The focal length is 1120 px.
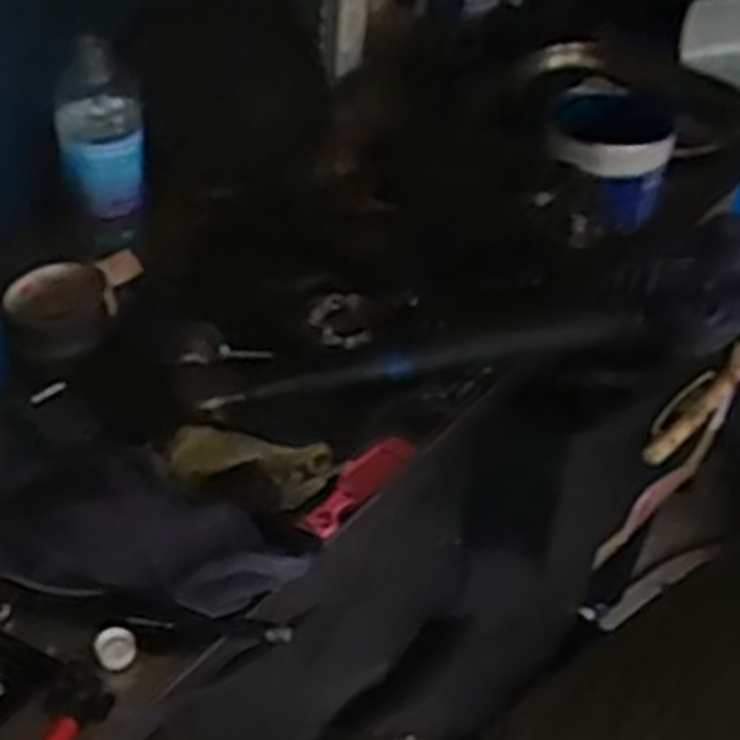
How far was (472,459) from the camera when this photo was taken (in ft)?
2.801

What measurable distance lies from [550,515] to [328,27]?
520mm

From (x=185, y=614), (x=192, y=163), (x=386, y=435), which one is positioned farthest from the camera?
(x=192, y=163)

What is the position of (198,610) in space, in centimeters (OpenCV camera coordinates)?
(-10.2, 14.4, 65.5)

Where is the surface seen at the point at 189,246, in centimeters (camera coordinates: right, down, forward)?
(-16.0, -10.9, 99.0)

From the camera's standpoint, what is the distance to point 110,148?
910mm

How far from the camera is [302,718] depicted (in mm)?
892

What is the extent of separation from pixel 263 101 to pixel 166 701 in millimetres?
574

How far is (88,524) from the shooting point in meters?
0.680

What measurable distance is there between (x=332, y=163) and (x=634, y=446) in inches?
14.33

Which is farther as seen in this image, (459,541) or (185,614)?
(459,541)

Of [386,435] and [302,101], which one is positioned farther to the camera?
[302,101]

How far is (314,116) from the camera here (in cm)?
108.5

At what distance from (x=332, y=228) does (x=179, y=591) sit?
0.428 m

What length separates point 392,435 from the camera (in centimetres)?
80.5

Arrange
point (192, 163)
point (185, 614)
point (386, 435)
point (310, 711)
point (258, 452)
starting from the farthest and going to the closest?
point (192, 163) → point (310, 711) → point (386, 435) → point (258, 452) → point (185, 614)

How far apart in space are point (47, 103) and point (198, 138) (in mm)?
141

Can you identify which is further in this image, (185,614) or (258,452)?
(258,452)

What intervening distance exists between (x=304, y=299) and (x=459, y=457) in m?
0.168

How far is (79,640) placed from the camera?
67.0cm

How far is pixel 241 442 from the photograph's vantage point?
2.393ft

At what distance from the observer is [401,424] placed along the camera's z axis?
0.807 metres

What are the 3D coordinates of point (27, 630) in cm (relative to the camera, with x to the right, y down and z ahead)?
(-21.6, 16.4, 67.8)
